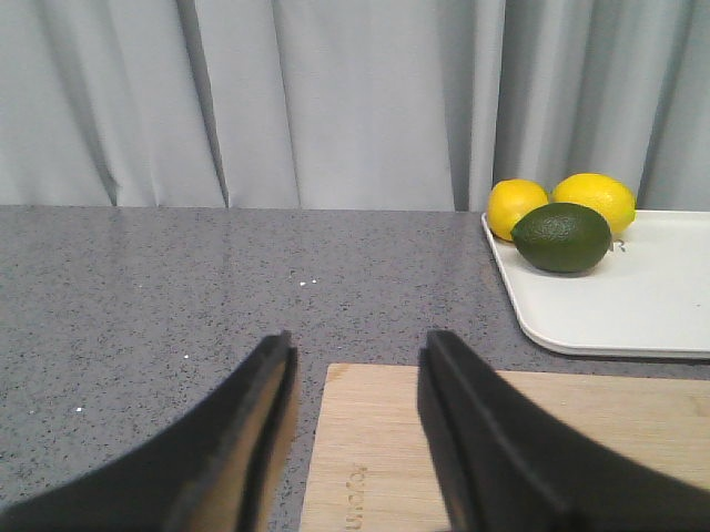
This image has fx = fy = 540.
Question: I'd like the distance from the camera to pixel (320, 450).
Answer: About 30.9 cm.

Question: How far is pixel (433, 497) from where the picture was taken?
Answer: Its depth is about 28.2 cm.

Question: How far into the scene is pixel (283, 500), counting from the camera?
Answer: I'd say 29.9 cm.

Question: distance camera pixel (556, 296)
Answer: Around 48.1 cm.

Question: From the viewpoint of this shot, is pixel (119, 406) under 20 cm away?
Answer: No.

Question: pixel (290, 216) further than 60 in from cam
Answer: No.

